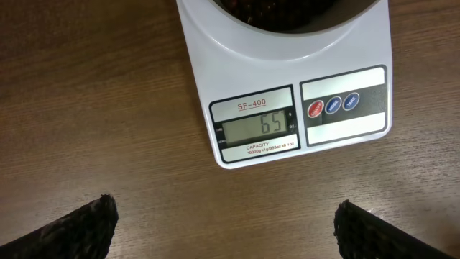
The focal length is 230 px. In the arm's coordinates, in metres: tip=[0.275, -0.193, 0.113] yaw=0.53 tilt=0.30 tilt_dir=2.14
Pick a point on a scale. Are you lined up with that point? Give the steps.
Scale: at (295, 86)
Where the gripper would land: (231, 150)
Error right in the image: about 0.050 m
Error up in the image: about 0.054 m
Image right, in the arm's axes = (cos(yaw), sin(yaw)) = (cos(0.53), sin(0.53)) = (0.863, 0.506)
Image up, in the arm's axes = (-sin(yaw), cos(yaw)) = (-0.506, 0.863)
Move = error right * image right + error up * image up = 0.050 * (0.863, 0.506) + 0.054 * (-0.506, 0.863) = (0.016, 0.072) m
Target = tip + move = (0.275, -0.193) + (0.016, 0.072) = (0.291, -0.121) m
Distance to move = sqrt(0.016^2 + 0.072^2) = 0.074 m
Lined up (within 0.02 m)? 0.074 >= 0.02, so no
